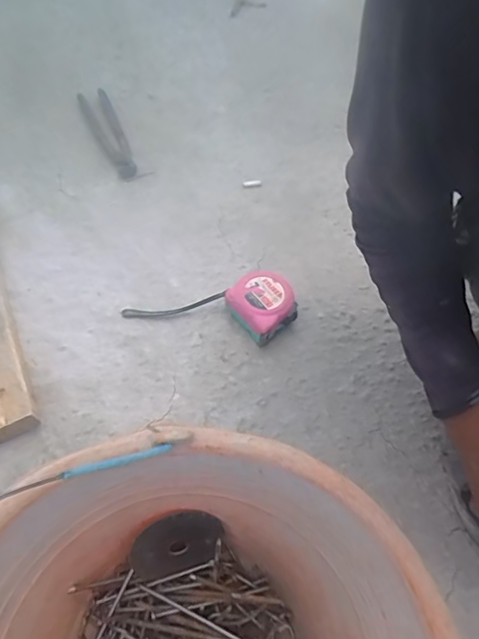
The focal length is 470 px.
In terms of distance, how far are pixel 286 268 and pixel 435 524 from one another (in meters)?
0.360

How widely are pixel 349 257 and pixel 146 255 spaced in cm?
29.5

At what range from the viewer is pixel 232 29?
103.9cm

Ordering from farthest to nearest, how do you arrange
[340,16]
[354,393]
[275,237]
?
[340,16], [275,237], [354,393]

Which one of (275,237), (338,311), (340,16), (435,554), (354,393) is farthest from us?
(340,16)

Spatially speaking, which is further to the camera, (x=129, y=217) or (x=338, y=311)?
(x=129, y=217)

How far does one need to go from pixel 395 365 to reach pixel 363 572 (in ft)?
1.034

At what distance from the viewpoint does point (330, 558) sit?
34.9cm

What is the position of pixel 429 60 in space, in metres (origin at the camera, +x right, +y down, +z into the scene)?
(0.106, -0.146, 0.265)

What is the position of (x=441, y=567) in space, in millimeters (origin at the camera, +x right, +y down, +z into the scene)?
(197, 242, 466)

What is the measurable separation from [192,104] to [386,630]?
86.3 cm

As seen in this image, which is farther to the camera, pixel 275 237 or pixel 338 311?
pixel 275 237

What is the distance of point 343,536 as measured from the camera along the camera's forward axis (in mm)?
336

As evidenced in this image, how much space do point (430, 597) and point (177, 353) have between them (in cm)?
37.7

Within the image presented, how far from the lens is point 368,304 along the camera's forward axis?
640 mm

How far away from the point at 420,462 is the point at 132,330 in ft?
1.228

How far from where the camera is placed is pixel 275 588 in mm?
422

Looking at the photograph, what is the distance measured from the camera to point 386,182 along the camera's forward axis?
335 mm

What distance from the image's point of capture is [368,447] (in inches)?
20.84

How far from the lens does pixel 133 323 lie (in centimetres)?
60.1

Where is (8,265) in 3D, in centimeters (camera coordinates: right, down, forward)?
(-31.9, -7.4, 63.1)

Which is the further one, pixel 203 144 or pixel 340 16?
pixel 340 16

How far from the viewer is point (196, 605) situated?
39.6cm
